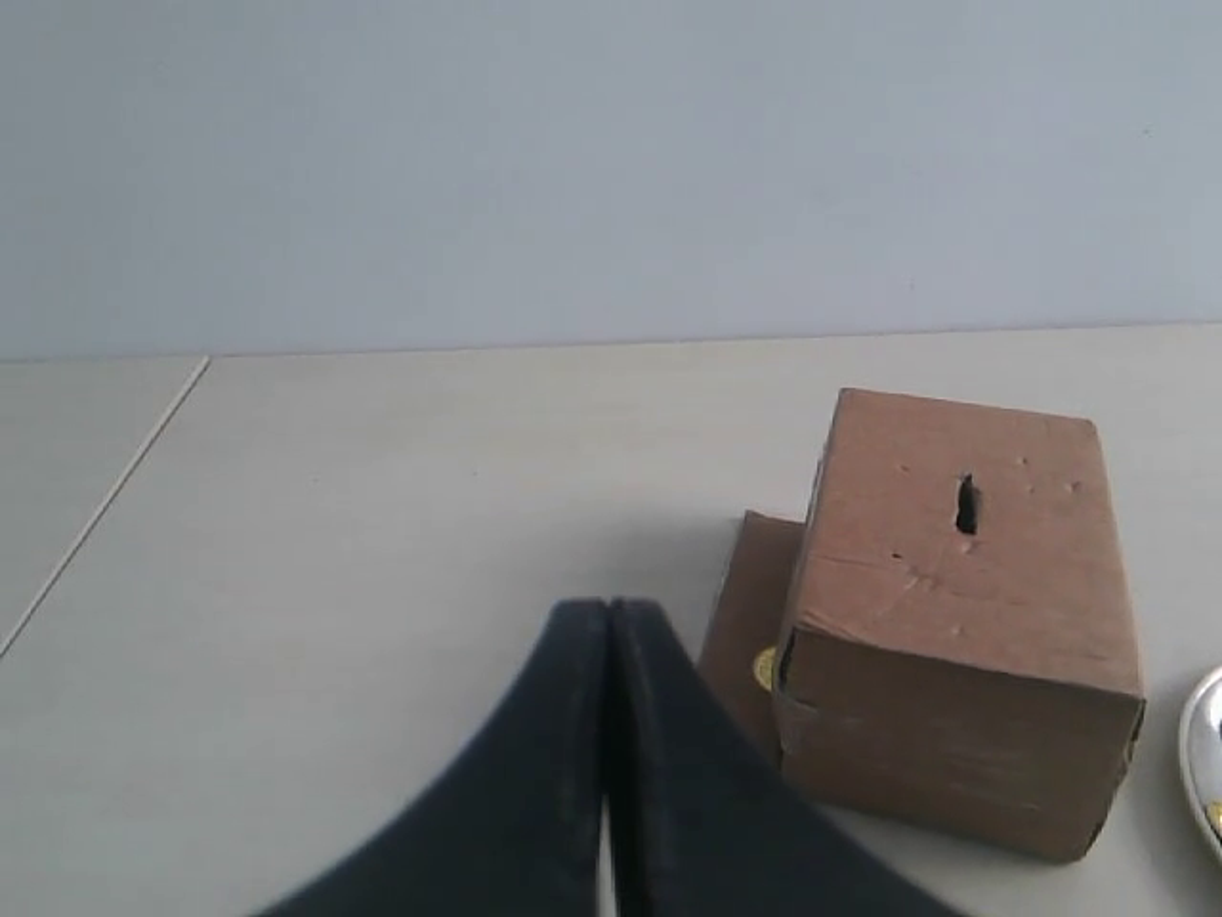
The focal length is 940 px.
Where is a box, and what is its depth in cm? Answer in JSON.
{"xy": [957, 696], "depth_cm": 38.6}
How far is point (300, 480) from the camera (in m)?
0.684
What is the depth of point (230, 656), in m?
0.549
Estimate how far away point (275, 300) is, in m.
0.808
